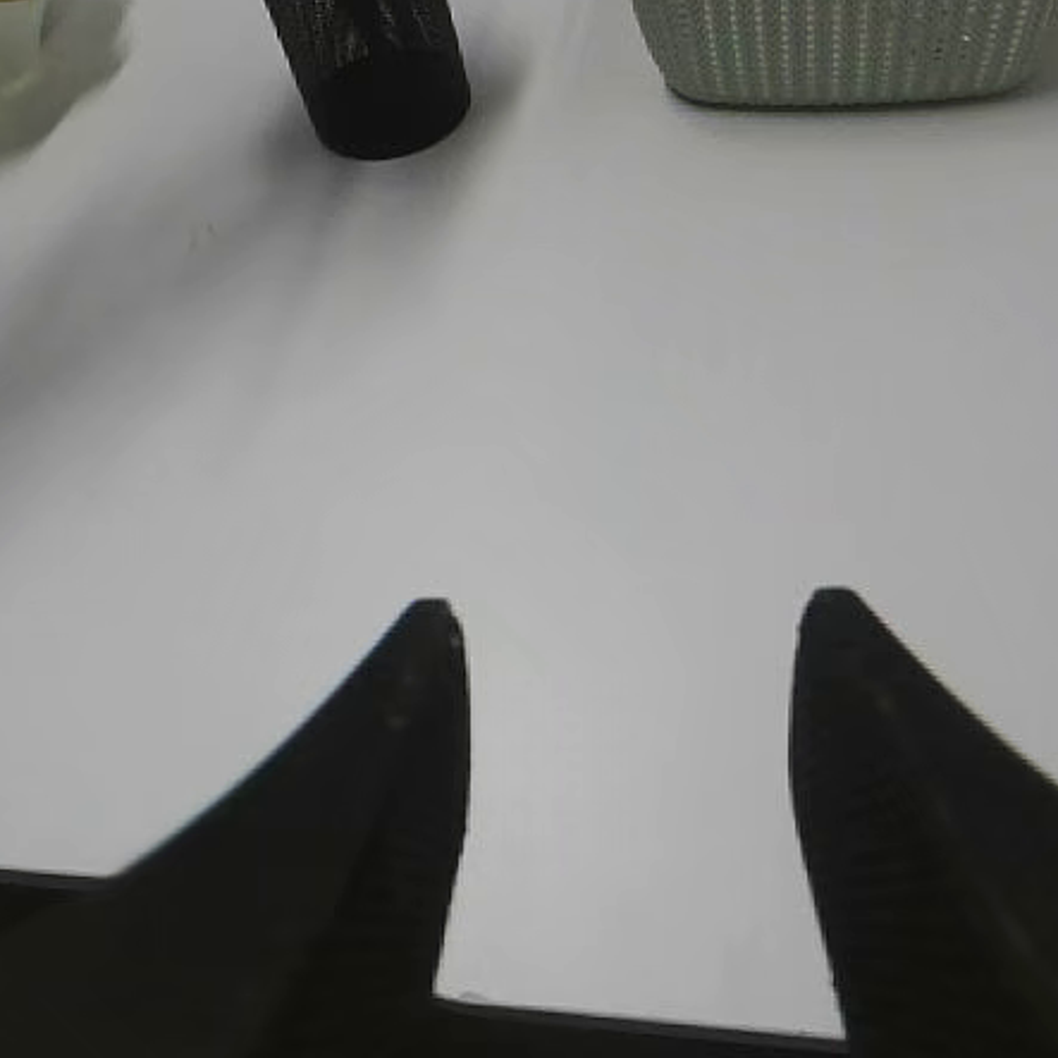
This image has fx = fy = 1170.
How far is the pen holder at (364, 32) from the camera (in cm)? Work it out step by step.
Physical span ≈ 7.0 cm
Edge pixels: (281, 44), (445, 1)
Apparent span = √((445 - 281)² + (44 - 1)²) = 170 px
Distance = focal length × physical span / apparent span = 1170 × 7.0 / 170 = 48.2 cm
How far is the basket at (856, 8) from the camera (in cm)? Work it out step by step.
Physical span ≈ 16.7 cm
Edge pixels: (634, 10), (1056, 10)
Apparent span = 1056 - 634 = 422 px
Distance = focal length × physical span / apparent span = 1170 × 16.7 / 422 = 46.3 cm
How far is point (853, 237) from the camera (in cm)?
46.0
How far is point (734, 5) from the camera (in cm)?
46.4
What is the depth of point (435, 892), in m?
0.105
